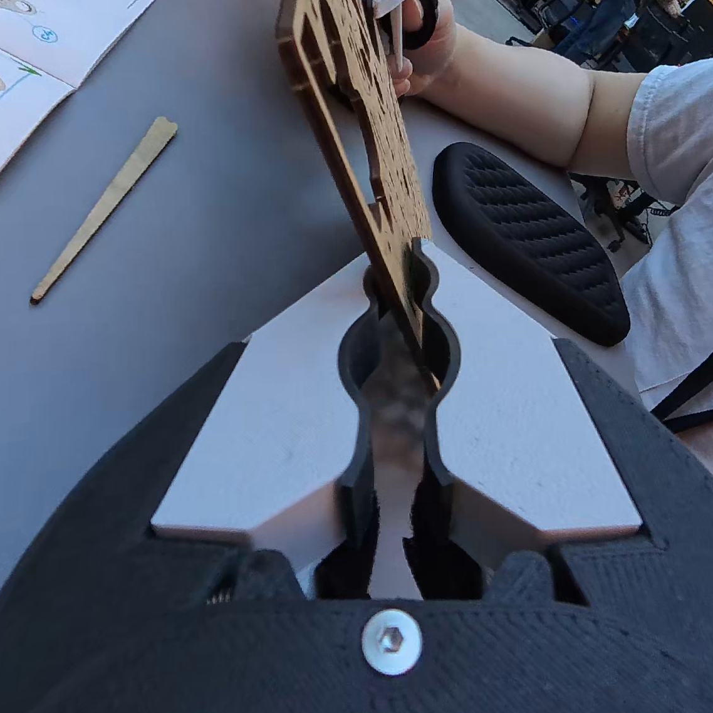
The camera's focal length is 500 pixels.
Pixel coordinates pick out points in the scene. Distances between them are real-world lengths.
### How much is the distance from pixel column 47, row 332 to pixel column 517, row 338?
12.8 centimetres.

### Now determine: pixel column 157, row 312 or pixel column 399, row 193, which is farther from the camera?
Pixel column 157, row 312.

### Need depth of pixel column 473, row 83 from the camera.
38.3 centimetres.

